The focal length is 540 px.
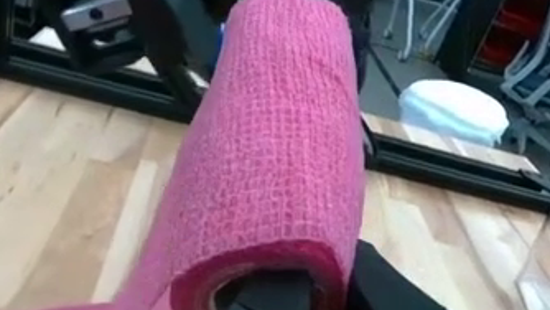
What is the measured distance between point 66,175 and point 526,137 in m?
3.479

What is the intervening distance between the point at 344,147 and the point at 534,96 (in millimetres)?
3476

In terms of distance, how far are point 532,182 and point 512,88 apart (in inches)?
112.45

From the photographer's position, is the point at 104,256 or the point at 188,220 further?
the point at 104,256

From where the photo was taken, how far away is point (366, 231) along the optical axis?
1.717 feet

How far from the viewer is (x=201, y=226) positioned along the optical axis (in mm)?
90

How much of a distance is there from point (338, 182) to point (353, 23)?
0.483ft

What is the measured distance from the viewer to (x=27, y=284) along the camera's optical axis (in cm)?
34.5

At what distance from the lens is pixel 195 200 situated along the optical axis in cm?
9.7

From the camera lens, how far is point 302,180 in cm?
9.4

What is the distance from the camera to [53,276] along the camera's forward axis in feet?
1.177

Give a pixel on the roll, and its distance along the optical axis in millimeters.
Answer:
(267, 183), 93 millimeters

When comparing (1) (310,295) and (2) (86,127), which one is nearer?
(1) (310,295)

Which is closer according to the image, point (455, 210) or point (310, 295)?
point (310, 295)

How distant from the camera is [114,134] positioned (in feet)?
1.776

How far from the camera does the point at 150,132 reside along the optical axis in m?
0.563

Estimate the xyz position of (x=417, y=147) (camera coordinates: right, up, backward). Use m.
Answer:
(0.186, 0.009, -0.701)

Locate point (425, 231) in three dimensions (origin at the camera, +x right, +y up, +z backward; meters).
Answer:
(0.158, -0.081, -0.558)
